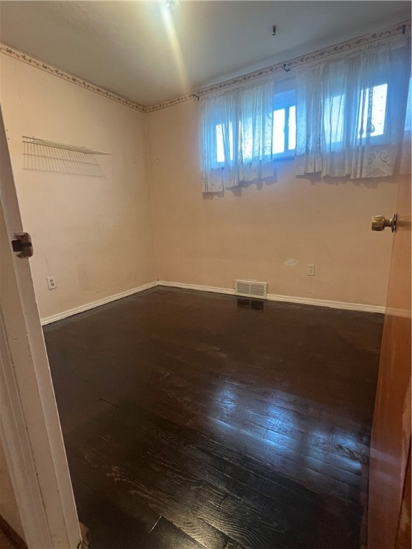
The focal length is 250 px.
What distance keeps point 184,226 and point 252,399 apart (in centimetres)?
257

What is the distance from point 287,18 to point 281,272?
2218mm

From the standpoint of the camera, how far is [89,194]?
9.50ft

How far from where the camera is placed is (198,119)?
3.05 meters

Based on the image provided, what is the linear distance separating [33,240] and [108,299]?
1075 mm

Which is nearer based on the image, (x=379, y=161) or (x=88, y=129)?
(x=379, y=161)

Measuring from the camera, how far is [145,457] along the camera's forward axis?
106 centimetres

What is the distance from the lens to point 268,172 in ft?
9.07

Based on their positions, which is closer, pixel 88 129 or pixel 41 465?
pixel 41 465

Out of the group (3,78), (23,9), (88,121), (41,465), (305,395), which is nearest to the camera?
(41,465)

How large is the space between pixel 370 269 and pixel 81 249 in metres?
3.07

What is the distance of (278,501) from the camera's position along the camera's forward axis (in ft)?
2.89

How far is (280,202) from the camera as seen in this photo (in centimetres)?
282

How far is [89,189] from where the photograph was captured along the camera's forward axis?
114 inches

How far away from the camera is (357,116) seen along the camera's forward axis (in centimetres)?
225

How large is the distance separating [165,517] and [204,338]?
1325 millimetres

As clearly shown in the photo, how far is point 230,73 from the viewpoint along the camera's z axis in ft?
8.75

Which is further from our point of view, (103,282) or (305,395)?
(103,282)

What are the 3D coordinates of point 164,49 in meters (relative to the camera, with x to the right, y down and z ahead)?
(-0.37, -2.00, 2.25)

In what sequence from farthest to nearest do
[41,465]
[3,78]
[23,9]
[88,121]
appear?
[88,121]
[3,78]
[23,9]
[41,465]

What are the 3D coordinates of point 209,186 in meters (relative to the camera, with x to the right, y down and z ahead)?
(0.04, -1.09, 3.14)

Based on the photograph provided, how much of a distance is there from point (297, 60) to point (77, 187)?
2.57m

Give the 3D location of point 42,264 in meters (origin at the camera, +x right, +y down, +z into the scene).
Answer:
(-1.63, -0.10, 2.53)
